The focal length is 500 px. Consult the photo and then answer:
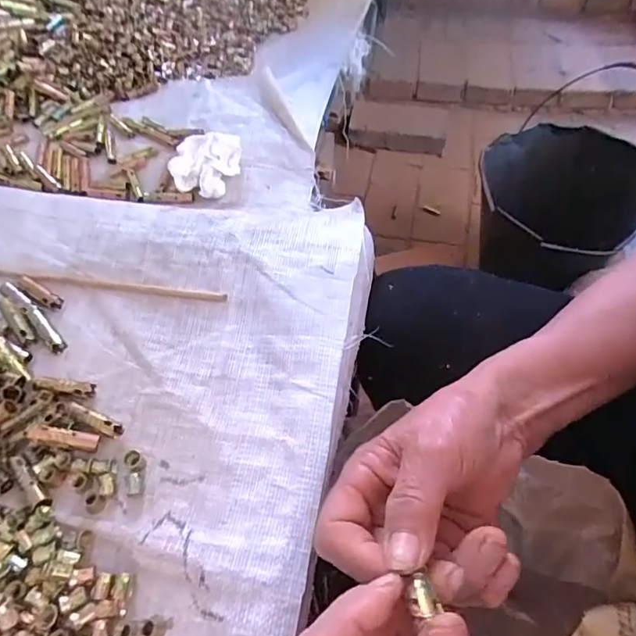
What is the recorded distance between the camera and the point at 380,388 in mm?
454

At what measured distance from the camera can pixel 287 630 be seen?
0.267 m

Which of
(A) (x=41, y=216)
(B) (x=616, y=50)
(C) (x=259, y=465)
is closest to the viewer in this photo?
(C) (x=259, y=465)

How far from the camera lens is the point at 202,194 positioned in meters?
0.457

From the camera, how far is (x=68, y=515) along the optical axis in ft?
1.018

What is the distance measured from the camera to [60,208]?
0.447 meters

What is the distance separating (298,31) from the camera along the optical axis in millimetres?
622

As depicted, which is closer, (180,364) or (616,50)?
(180,364)

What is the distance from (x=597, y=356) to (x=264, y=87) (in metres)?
0.394

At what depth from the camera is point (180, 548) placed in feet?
0.964

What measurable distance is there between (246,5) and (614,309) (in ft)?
1.856

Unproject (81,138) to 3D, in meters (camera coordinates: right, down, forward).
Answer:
(-0.235, -0.179, 0.504)

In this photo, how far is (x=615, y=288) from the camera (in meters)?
0.322

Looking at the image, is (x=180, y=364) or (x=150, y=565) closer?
(x=150, y=565)

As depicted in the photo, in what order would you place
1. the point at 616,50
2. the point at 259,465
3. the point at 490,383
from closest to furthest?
1. the point at 490,383
2. the point at 259,465
3. the point at 616,50

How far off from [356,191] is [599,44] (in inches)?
42.29

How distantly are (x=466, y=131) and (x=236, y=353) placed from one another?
45.02 inches

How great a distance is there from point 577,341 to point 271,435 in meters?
0.203

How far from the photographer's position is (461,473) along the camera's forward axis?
23.6 cm

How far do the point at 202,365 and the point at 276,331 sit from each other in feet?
0.192

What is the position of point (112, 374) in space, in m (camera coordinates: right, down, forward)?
(-0.144, 0.039, 0.359)

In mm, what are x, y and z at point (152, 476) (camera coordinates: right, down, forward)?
(-103, 99, 321)

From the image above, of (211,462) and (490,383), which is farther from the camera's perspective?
(211,462)
